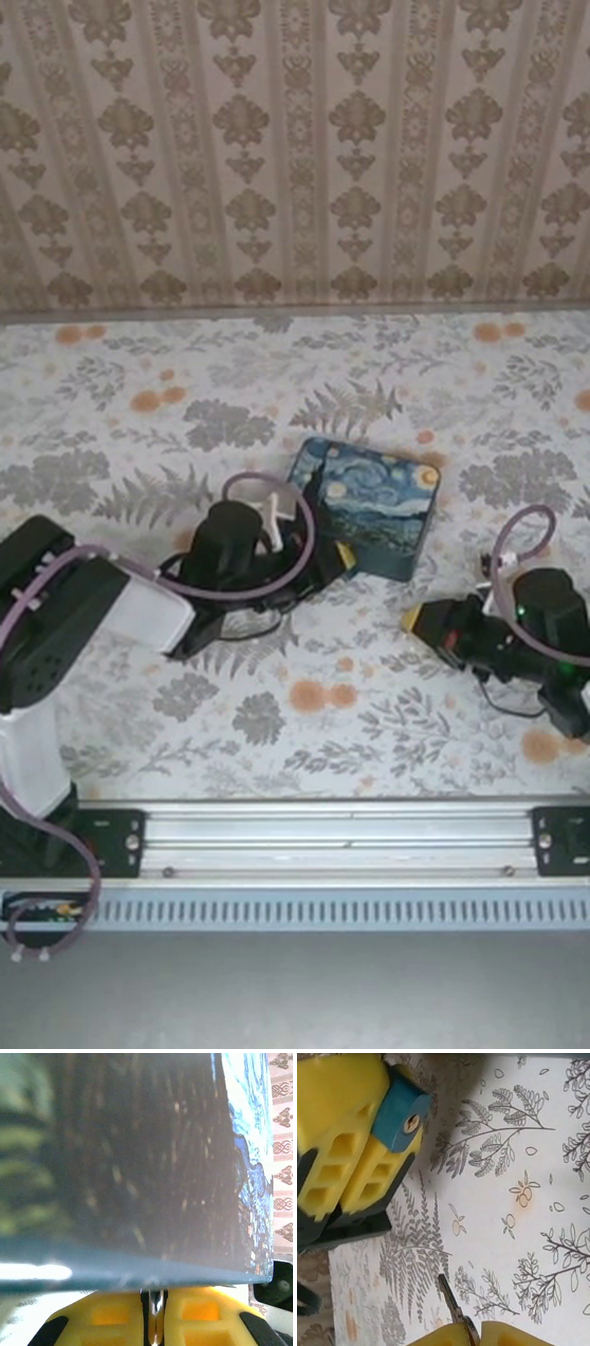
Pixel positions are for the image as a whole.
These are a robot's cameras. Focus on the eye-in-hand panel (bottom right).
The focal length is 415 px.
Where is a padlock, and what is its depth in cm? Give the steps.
Pixel: (404, 1111)
Edges: (391, 1151), (411, 1081)
Span in the image = sqrt((411 - 391)^2 + (1151 - 1081)^2) = 73 px
Real span ≈ 2.5 cm
Depth = focal length * real span / span in the image = 415 * 2.5 / 73 = 14.2 cm
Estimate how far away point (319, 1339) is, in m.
0.730
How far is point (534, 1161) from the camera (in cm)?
14.5
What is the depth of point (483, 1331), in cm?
8.4
